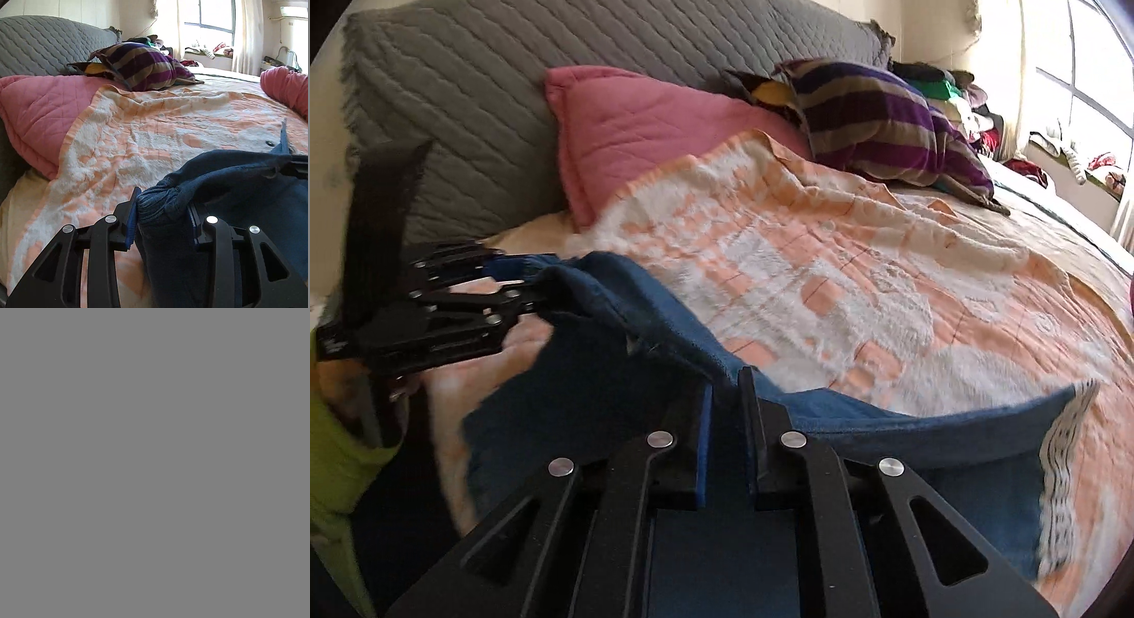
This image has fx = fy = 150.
[request] Measure the straight-line distance from the spot at (110, 94) to the dark blue fleece pants located at (245, 189).
[reply] 17.6 inches
[request] Tell me the distance from the camera to the dark blue fleece pants located at (245, 189).
[reply] 3.9 inches
[request] Which has the larger depth value, the spot at (63, 79) or the spot at (197, 209)?
[reply] the spot at (63, 79)
